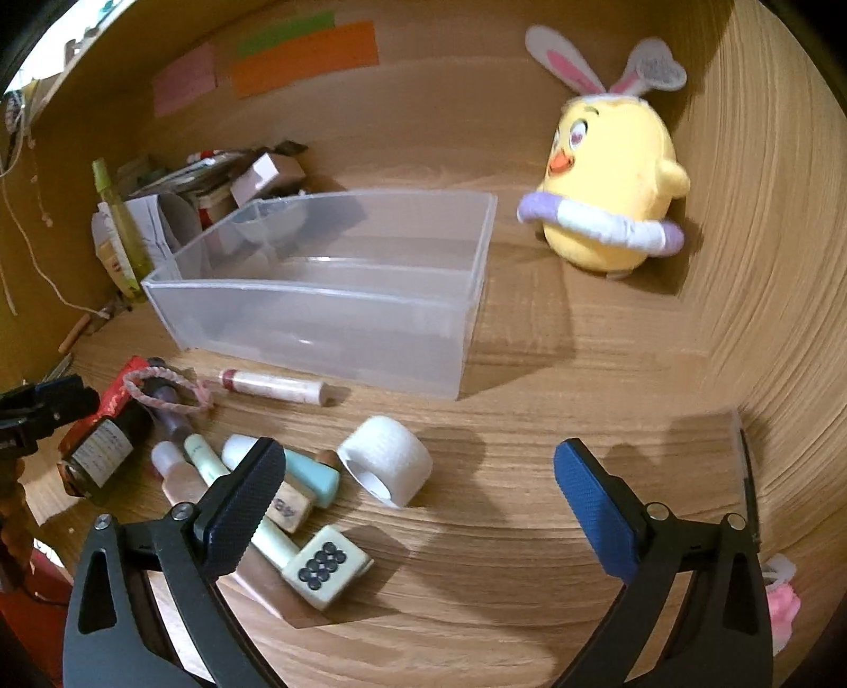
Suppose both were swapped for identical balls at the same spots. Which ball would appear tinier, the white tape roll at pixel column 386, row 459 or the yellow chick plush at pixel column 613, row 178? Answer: the yellow chick plush
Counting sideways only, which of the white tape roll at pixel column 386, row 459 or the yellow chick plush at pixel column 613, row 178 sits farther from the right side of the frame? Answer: the white tape roll
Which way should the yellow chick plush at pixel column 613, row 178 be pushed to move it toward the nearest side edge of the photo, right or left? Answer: right
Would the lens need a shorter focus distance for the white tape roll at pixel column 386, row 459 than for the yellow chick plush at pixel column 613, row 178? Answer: yes
